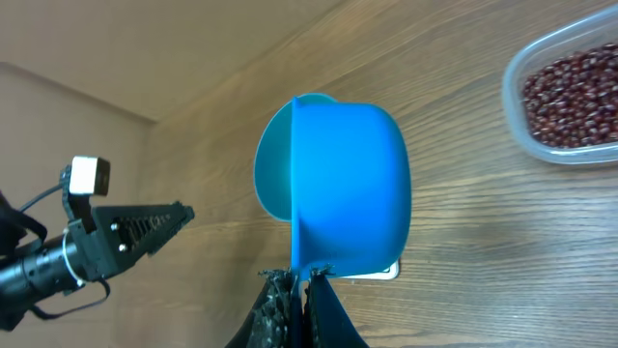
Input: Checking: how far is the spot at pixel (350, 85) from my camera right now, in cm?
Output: Around 50.5 cm
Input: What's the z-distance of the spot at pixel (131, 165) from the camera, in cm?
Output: Around 100.3 cm
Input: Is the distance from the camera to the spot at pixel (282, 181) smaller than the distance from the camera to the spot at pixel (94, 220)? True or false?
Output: False
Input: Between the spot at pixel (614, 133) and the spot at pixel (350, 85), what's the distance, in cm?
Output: Around 33.2 cm
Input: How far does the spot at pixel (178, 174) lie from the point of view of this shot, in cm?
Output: Around 83.9 cm
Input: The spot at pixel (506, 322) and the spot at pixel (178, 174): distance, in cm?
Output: Around 77.4 cm
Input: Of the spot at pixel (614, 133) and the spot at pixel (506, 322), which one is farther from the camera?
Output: The spot at pixel (506, 322)
